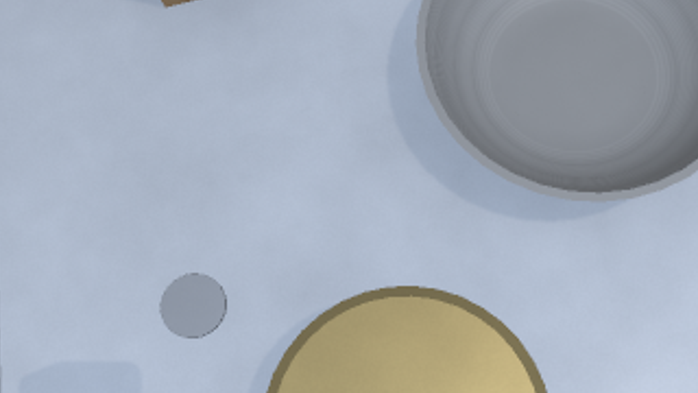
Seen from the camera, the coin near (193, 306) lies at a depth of twenty-five centimetres.
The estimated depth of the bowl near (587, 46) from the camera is twenty-seven centimetres.
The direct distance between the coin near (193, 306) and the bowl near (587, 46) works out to seventeen centimetres.
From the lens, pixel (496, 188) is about twenty-six centimetres away.
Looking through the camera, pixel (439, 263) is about twenty-five centimetres away.
